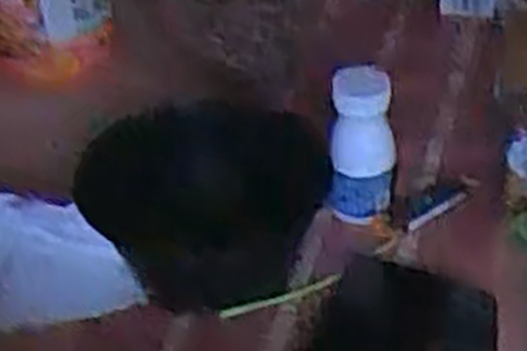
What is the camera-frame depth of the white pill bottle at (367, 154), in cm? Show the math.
Edge pixels: (364, 64), (362, 225)
Real span parallel to the image plane ≈ 11.3 cm
Span in the image = √((364 - 362)² + (225 - 64)²) = 161 px
Focal length ≈ 1110 px
Distance from the camera = focal length × real span / span in the image = 1110 × 11.3 / 161 = 77.9 cm
